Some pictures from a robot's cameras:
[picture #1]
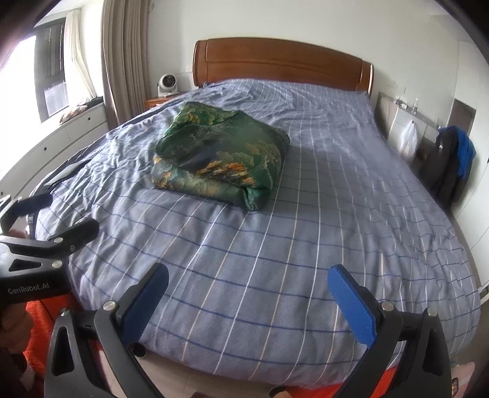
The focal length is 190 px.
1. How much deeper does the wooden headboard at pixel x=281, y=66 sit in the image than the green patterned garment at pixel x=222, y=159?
41.5 inches
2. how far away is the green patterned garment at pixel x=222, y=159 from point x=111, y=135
31.9 inches
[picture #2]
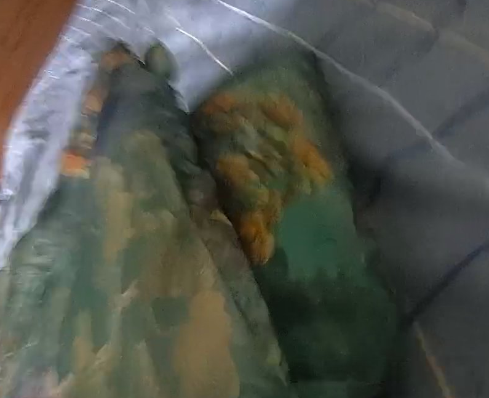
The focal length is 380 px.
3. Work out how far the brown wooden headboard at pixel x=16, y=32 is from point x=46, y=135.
26.4 inches
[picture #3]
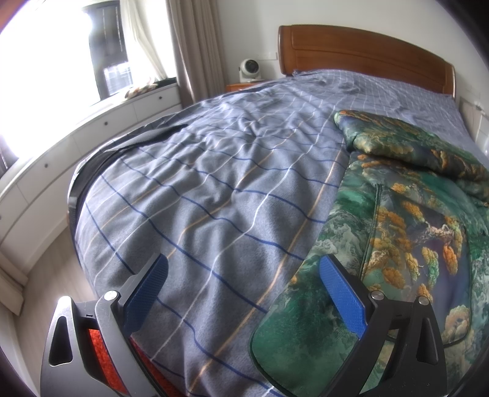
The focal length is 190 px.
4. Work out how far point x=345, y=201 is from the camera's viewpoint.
6.2 inches
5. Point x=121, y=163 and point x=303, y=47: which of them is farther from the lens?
Point x=303, y=47
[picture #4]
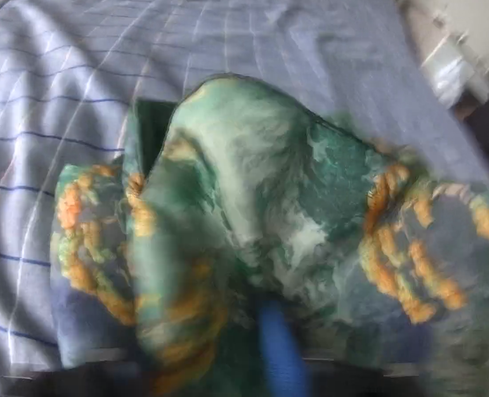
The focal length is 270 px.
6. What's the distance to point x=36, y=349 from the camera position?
4.0 inches
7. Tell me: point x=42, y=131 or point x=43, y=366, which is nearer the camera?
Point x=43, y=366
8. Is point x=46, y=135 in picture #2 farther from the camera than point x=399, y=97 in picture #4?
Yes
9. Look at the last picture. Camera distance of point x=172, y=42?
12.3 inches
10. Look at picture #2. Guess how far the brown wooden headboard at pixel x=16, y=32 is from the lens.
50.7 inches
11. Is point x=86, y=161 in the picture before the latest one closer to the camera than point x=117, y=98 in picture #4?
No
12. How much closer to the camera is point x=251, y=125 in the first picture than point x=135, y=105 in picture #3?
35.6 inches
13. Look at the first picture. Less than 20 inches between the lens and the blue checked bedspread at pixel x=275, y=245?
Yes
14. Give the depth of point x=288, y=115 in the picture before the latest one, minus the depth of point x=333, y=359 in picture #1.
10.1 inches
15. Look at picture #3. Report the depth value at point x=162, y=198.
8.4 inches
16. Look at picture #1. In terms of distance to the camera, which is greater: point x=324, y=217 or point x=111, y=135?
Point x=111, y=135
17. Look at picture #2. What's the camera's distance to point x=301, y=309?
3.8 inches
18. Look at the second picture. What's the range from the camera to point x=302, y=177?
4.9 inches
